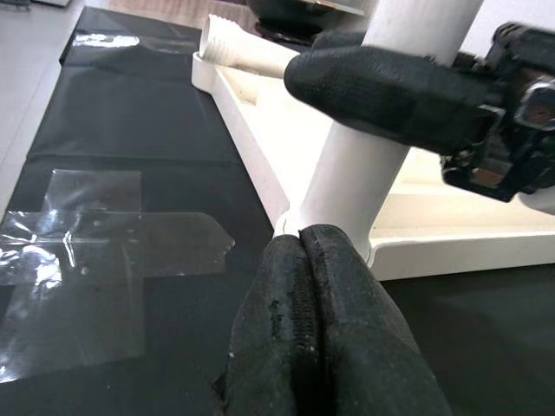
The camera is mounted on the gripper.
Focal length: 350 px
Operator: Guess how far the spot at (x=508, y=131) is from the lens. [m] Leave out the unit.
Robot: 0.110
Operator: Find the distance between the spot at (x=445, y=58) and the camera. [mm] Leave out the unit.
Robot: 118
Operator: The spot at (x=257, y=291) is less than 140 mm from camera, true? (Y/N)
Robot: Y
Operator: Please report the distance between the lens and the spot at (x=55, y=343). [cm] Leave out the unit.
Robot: 16.9
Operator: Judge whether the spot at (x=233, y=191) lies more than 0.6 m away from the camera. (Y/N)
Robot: N
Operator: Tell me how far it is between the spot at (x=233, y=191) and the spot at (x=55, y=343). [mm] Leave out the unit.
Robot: 167
